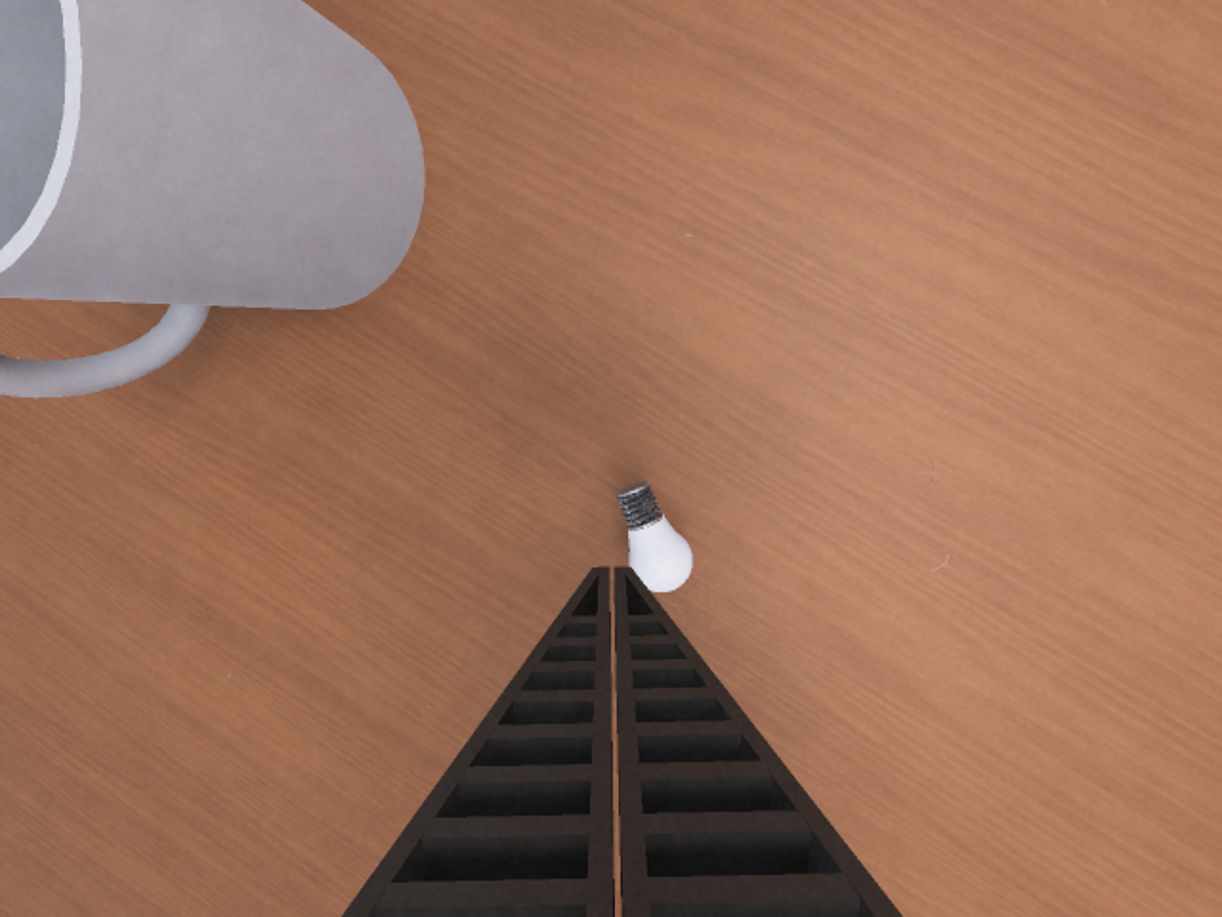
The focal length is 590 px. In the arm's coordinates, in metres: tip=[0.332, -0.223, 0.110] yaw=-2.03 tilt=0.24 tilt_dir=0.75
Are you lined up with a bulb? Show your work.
Bulb: at (653, 541)
Spot straight below the gripper: (644, 531)
Error right in the picture ≈ 0.004 m
Error up in the picture ≈ -0.003 m
Picture right, in the arm's axes = (cos(yaw), sin(yaw)) = (cos(-2.03), sin(-2.03)) = (-0.443, -0.896)
Picture up, in the arm's axes = (-sin(yaw), cos(yaw)) = (0.896, -0.443)
Move = error right · picture right + error up · picture up = 0.004 · (-0.443, -0.896) + (-0.003) · (0.896, -0.443) = (-0.004, -0.002) m
Goal = tip + move = (0.332, -0.223) + (-0.004, -0.002) = (0.328, -0.225) m
Distance to move = √((-0.004)² + (-0.002)²) = 0.004 m
Lined up (within 0.02 m)? 0.004 < 0.02, so yes
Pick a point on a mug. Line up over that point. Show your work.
Mug: at (193, 169)
Spot straight below the gripper: (644, 531)
Error right in the picture ≈ -0.077 m
Error up in the picture ≈ 0.092 m
Picture right, in the arm's axes = (cos(yaw), sin(yaw)) = (cos(-2.03), sin(-2.03)) = (-0.443, -0.896)
Picture up, in the arm's axes = (-sin(yaw), cos(yaw)) = (0.896, -0.443)
Move = error right · picture right + error up · picture up = -0.077 · (-0.443, -0.896) + 0.092 · (0.896, -0.443) = (0.117, 0.028) m
Goal = tip + move = (0.332, -0.223) + (0.117, 0.028) = (0.449, -0.195) m
Distance to move = √(0.117² + 0.028²) = 0.120 m
Lined up to begin with (within 0.02 m)? 0.120 ≥ 0.02, so no
